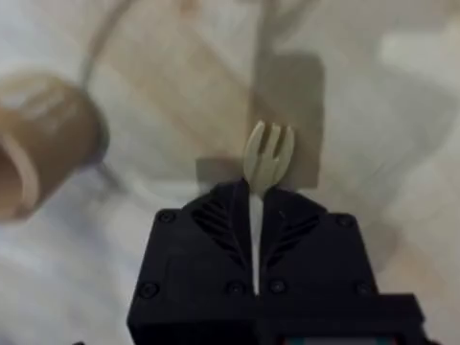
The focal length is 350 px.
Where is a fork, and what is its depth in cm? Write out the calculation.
Pixel: (265, 165)
Edge pixels: (245, 152), (289, 165)
Span in the image = √((289 - 245)² + (165 - 152)²) = 46 px
Physical span ≈ 2.6 cm
Depth = focal length · physical span / span in the image = 350 · 2.6 / 46 = 19.8 cm
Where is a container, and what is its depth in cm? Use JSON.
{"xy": [14, 144], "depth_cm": 13.4}
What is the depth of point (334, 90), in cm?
17.6
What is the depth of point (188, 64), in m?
0.172
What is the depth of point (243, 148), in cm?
19.7
